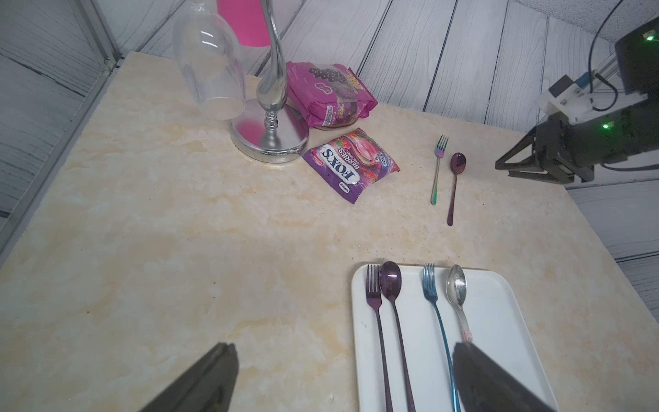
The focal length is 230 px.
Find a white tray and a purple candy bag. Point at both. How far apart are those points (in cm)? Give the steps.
White tray: at (502, 338), depth ≈ 36.6 cm
Purple candy bag: at (330, 96), depth ≈ 42.9 cm
Offset across the image ≈ 47.6 cm
Depth offset = 42.9 - 36.6 = 6.3 cm
Total distance = √(offset across the image² + depth offset²) = √(47.6² + 6.3²) = 48.0 cm
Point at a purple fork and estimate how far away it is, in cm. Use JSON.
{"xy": [374, 298], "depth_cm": 33.2}
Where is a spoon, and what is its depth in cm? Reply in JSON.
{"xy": [458, 160], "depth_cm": 53.2}
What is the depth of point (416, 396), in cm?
29.3
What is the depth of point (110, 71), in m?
0.439
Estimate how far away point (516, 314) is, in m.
0.392
